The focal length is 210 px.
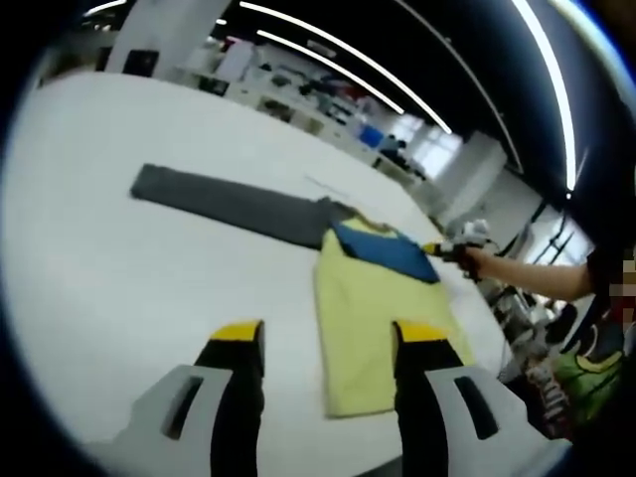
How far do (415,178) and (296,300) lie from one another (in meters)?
2.97

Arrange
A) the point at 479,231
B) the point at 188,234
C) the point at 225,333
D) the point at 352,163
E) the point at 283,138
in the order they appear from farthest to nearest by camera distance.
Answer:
the point at 352,163 → the point at 283,138 → the point at 479,231 → the point at 188,234 → the point at 225,333

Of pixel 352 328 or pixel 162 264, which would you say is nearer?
pixel 162 264

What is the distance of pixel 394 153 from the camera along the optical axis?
2753 mm

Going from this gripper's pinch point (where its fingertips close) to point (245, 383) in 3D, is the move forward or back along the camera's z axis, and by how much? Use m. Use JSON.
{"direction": "back", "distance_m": 0.064}

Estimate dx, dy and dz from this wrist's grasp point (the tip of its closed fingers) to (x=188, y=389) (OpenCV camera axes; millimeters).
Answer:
(-46, 4, -78)

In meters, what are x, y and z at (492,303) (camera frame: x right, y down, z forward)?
(1.624, 0.690, 1.517)

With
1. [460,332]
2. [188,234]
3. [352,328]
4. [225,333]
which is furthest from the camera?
[460,332]

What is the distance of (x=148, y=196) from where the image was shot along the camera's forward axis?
0.20 metres

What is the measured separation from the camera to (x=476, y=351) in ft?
1.12

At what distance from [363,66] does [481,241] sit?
616.7cm

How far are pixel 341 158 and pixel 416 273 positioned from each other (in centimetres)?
68.3

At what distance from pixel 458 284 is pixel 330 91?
6116mm

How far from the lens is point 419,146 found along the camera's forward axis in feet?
17.00

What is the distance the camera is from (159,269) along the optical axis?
6.21 inches

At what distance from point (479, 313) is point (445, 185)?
4217 mm

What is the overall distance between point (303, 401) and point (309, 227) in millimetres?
269

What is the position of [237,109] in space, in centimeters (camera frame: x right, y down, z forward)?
(-39.0, -53.5, 74.2)

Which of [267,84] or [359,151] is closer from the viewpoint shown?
[267,84]

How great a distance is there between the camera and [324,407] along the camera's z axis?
0.15 meters

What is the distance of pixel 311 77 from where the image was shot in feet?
15.45

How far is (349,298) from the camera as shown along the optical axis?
0.28m

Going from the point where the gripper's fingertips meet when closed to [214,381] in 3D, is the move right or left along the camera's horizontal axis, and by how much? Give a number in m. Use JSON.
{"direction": "left", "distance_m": 0.038}

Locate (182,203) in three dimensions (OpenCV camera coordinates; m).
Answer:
(-0.194, -0.040, 0.234)

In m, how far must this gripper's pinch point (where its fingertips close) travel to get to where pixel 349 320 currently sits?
0.14

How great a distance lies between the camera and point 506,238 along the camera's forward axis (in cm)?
320.1

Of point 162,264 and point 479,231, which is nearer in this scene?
point 162,264
